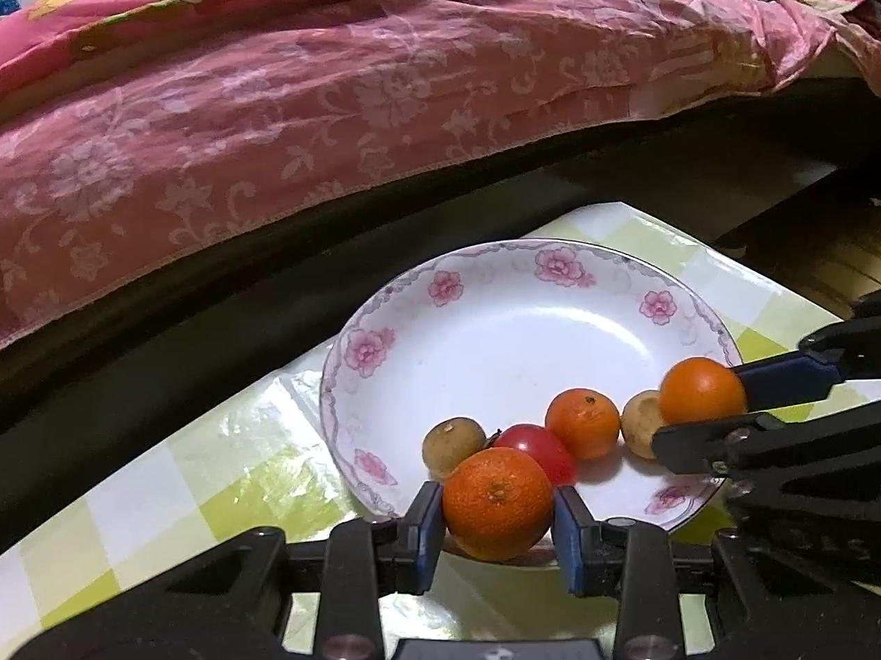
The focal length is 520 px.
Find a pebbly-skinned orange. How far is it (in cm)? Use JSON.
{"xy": [498, 503], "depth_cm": 14.3}
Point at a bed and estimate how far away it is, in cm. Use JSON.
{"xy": [356, 77], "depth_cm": 23.0}
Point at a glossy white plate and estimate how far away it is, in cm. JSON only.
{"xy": [494, 339], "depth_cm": 26.4}
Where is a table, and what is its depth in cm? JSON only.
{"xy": [169, 484], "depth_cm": 21.0}
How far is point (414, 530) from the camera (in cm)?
11.6
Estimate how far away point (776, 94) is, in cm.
46.4
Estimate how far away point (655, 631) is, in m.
0.064
